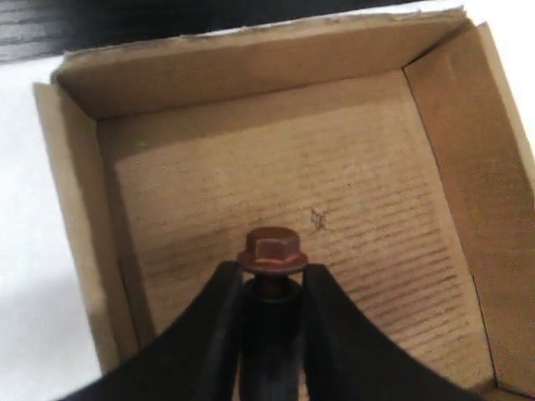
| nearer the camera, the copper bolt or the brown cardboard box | the copper bolt |
